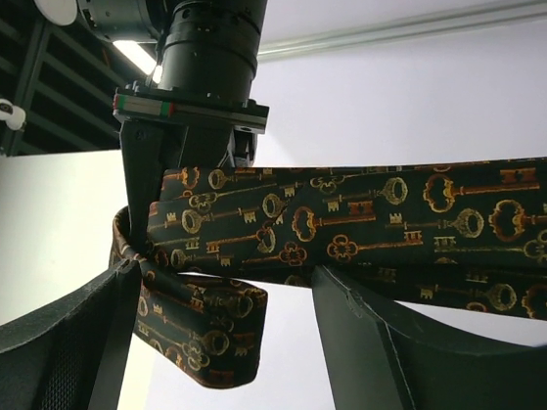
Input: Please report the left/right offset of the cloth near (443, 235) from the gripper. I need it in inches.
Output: 3 inches right, approximately.
